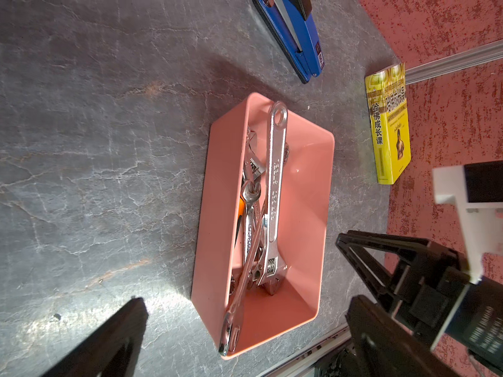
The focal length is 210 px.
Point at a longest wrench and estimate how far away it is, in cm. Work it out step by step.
Position in the image: (269, 270)
Endpoints: (267, 291), (286, 107)
Apparent span = sqrt((286 - 267)**2 + (291 - 107)**2) = 185 px
Real span ~ 23.6 cm
Depth = focal length * real span / apparent span = 210 * 23.6 / 185 = 26.8 cm
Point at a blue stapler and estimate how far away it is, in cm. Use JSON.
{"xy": [286, 14], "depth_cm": 30.4}
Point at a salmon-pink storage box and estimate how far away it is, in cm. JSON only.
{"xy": [273, 314], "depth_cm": 26.6}
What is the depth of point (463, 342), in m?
0.17
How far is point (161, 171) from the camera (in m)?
0.23
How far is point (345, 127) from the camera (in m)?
0.48
